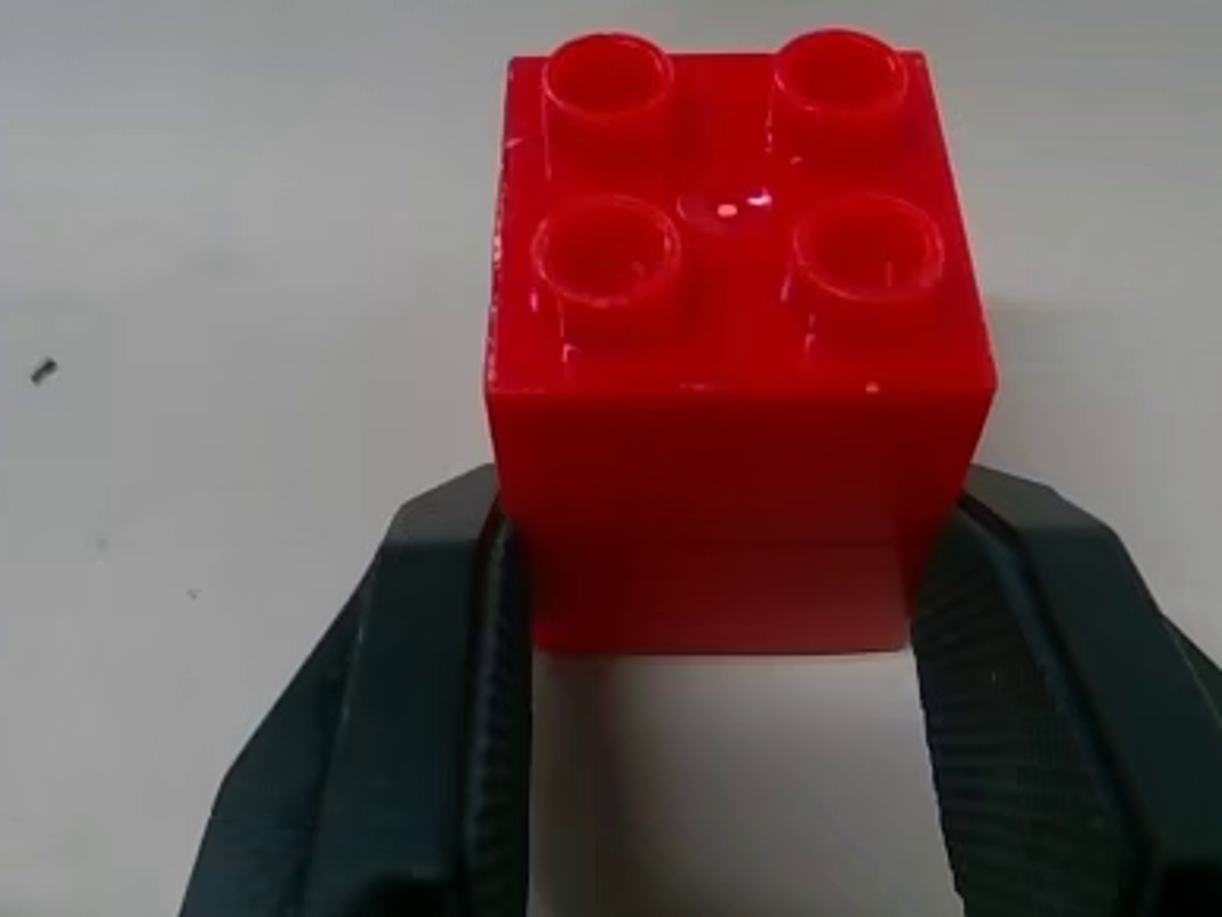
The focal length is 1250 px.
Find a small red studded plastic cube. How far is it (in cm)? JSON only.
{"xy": [744, 379], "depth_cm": 7.2}
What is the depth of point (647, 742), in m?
0.093
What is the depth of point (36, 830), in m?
0.091
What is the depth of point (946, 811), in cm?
8.3
